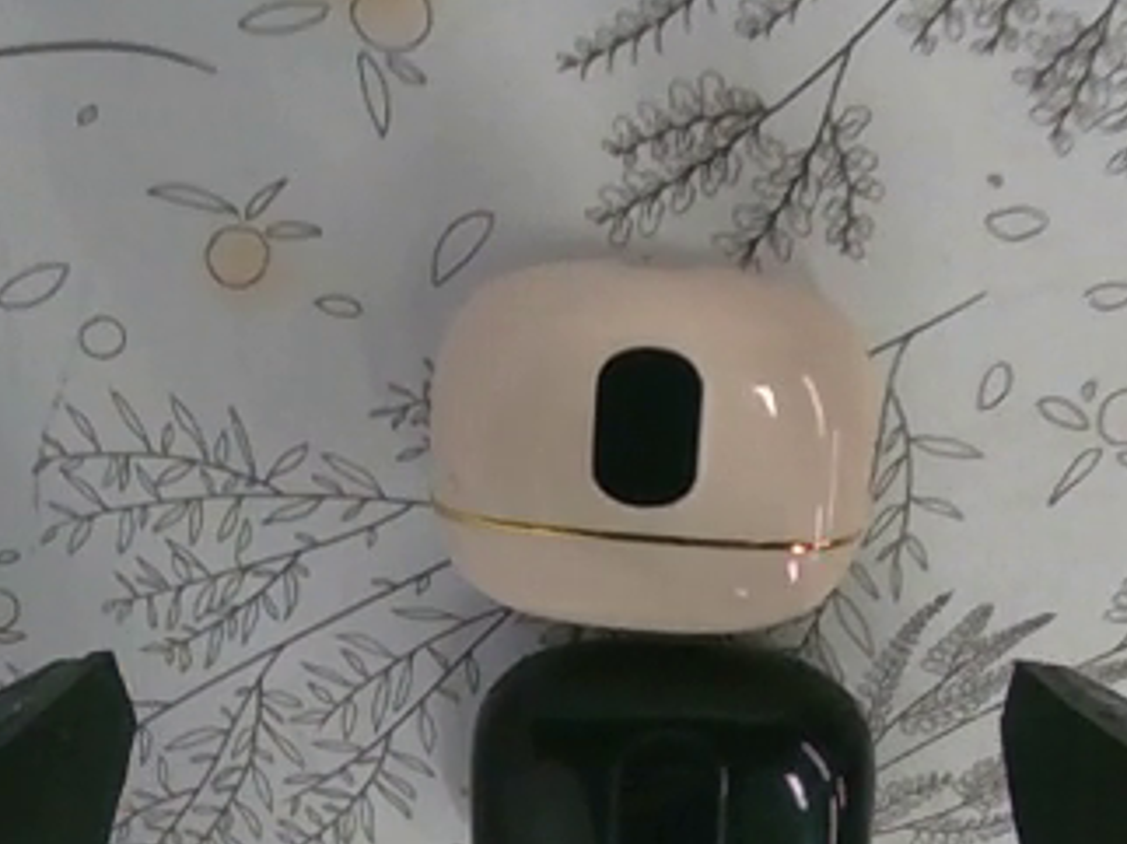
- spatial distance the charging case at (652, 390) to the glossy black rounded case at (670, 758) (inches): 1.9
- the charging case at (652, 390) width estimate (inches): 2.0
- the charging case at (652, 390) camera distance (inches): 6.8
